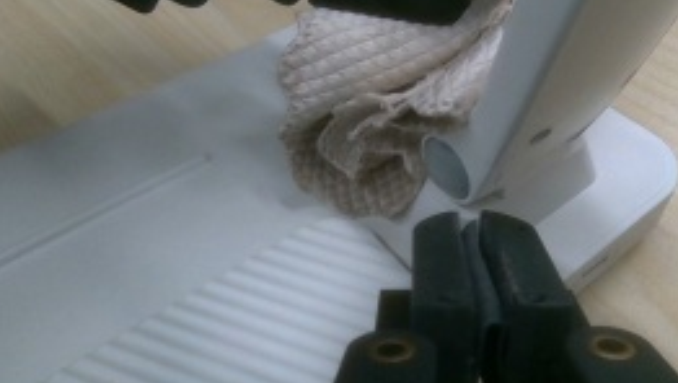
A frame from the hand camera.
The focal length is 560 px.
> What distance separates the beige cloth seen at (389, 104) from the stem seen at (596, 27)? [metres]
I'd say 0.052 m.
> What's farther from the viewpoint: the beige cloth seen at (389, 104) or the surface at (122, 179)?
The surface at (122, 179) is the more distant one.
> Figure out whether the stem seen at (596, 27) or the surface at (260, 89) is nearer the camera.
The closer one is the stem seen at (596, 27).
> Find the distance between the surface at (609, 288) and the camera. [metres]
Approximately 0.127 m.
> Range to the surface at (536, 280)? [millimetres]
Estimated at 72 mm.
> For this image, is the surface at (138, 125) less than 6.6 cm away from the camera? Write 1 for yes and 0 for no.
0
